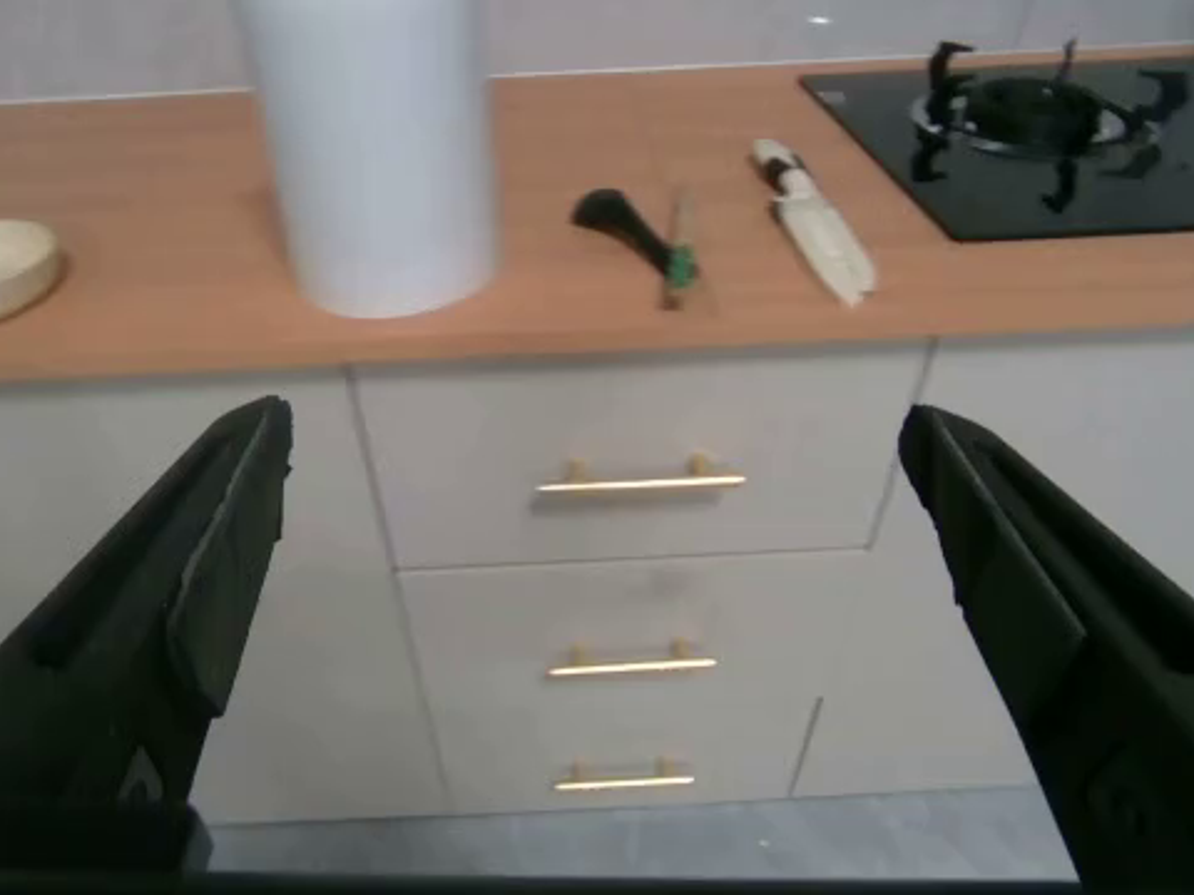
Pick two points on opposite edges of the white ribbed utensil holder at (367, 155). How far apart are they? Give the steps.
True size ≈ 11.6 cm
Edge pixels: (274, 161), (490, 148)
Apparent size = √((490 − 274)² + (161 − 148)²) = 216 px
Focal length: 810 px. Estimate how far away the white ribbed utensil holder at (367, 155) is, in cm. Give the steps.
Distance from the camera = focal length × true size / apparent size = 810 × 11.6 / 216 = 43.5 cm
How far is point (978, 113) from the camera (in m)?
0.638
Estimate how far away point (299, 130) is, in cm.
40.0
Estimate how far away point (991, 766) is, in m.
0.814
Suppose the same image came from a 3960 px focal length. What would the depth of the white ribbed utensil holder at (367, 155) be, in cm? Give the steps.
Distance from the camera = focal length × true size / apparent size = 3960 × 11.6 / 216 = 212.7 cm
